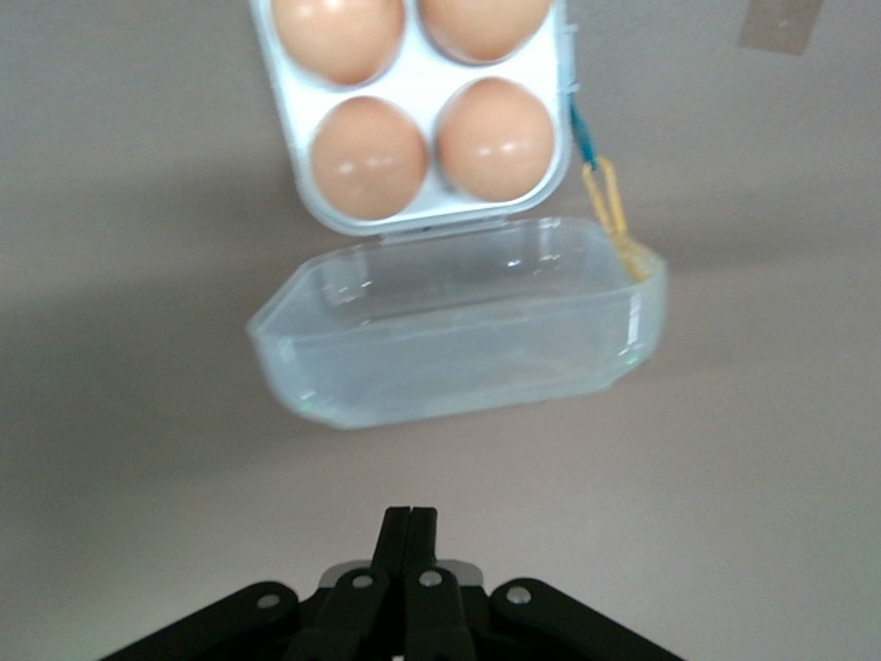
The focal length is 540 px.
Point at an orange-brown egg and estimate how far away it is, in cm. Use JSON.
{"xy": [494, 139], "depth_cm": 17.5}
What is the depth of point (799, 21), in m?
0.216
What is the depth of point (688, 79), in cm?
22.3
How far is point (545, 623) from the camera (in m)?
0.100
